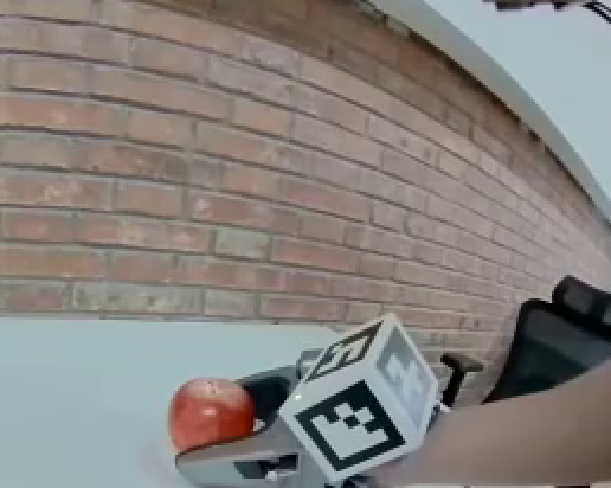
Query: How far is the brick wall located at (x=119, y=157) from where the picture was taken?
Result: 0.522 m.
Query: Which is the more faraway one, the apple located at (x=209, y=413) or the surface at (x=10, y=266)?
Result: The surface at (x=10, y=266).
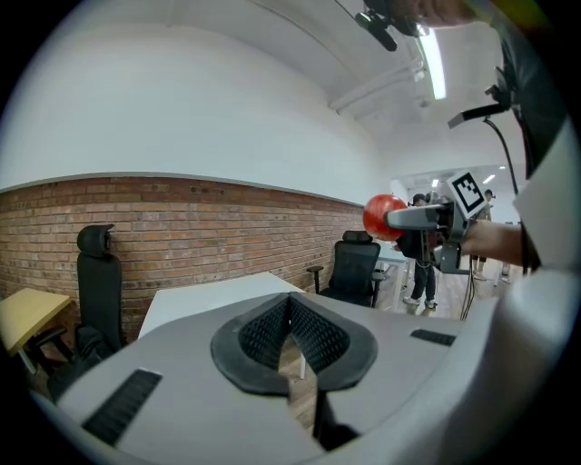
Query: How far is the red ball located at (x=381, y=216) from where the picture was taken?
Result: 0.178 m.
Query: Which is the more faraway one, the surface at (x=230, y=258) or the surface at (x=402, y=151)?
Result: The surface at (x=402, y=151).
